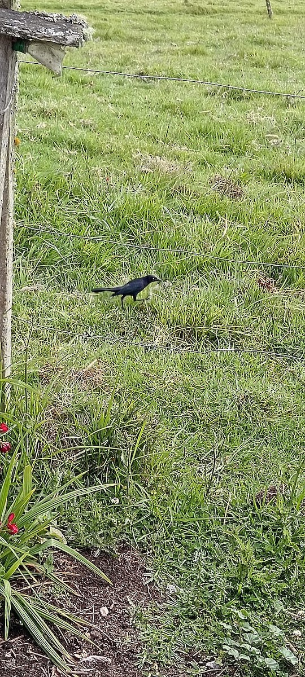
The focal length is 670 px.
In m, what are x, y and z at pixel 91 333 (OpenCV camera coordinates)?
(-0.39, -0.03, 4.30)

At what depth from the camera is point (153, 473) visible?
131 inches

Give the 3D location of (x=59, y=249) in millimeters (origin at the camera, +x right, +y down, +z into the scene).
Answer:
(-690, -661, 4965)

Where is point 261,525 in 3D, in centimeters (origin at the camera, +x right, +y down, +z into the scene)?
(51, 88, 314)

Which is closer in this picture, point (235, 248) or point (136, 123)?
point (235, 248)

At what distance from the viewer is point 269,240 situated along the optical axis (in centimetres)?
537

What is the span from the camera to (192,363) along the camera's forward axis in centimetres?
420

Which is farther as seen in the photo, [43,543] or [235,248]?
[235,248]

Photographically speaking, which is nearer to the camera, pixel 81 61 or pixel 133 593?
pixel 133 593

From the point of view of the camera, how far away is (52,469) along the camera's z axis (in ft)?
10.4

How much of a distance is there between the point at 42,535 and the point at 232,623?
856mm

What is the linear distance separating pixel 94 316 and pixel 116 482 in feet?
4.87

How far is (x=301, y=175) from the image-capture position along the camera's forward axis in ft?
21.3

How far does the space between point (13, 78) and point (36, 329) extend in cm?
204

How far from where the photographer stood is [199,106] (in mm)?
8016

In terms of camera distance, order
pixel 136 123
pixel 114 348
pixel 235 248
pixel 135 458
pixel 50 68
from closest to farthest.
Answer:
pixel 50 68 → pixel 135 458 → pixel 114 348 → pixel 235 248 → pixel 136 123

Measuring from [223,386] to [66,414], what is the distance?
41.6 inches

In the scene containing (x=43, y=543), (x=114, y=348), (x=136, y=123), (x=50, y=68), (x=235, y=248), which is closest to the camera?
(x=50, y=68)

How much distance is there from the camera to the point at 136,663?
252cm

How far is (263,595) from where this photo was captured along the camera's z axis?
2855mm

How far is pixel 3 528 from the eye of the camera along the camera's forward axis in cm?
259

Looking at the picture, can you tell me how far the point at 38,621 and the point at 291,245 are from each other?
12.2 ft

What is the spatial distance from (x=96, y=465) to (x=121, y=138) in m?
4.49
